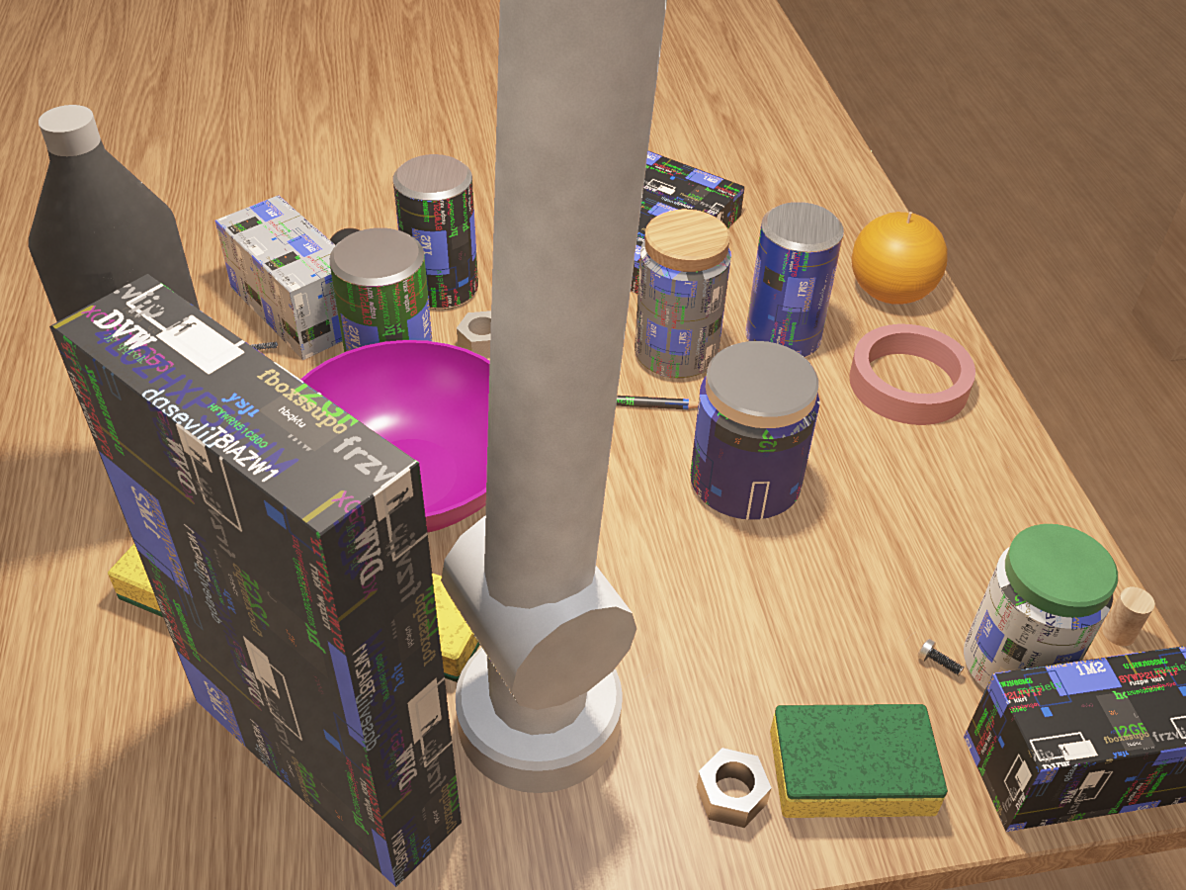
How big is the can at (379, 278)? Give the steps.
Physical span ≈ 9.1 cm
Endpoints: (373, 229), (387, 342)
Apparent span = √((387 - 373)² + (342 - 229)²) = 114 px
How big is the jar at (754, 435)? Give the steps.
Physical span ≈ 13.1 cm
Endpoints: (745, 518), (766, 341)
Apparent span = √((766 - 745)² + (518 - 341)²) = 178 px
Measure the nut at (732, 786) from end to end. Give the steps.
Physical span ≈ 4.3 cm
Endpoints: (724, 823), (741, 753)
Apparent span = √((741 - 724)² + (823 - 753)²) = 72 px
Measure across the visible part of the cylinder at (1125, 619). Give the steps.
Physical span ≈ 4.2 cm
Endpoints: (1112, 642), (1143, 591)
Apparent span = √((1143 - 1112)² + (642 - 591)²) = 60 px
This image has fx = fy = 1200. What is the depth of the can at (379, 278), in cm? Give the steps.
Depth = focal length · physical span / apparent span = 1200 · 9.1 / 114 = 95.8 cm
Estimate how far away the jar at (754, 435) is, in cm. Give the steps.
Depth = focal length · physical span / apparent span = 1200 · 13.1 / 178 = 88.3 cm
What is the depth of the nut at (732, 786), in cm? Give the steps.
Depth = focal length · physical span / apparent span = 1200 · 4.3 / 72 = 71.7 cm
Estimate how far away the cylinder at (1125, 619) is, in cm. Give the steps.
Depth = focal length · physical span / apparent span = 1200 · 4.2 / 60 = 84.0 cm
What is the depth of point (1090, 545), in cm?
74.4
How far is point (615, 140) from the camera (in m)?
0.45
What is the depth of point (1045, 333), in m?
2.25
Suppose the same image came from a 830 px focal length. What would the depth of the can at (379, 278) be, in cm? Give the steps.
Depth = focal length · physical span / apparent span = 830 · 9.1 / 114 = 66.3 cm
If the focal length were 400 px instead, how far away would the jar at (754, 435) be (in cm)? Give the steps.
Depth = focal length · physical span / apparent span = 400 · 13.1 / 178 = 29.4 cm
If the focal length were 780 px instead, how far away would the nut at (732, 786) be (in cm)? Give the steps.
Depth = focal length · physical span / apparent span = 780 · 4.3 / 72 = 46.6 cm
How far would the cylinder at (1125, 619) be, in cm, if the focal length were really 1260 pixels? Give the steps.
Depth = focal length · physical span / apparent span = 1260 · 4.2 / 60 = 88.2 cm
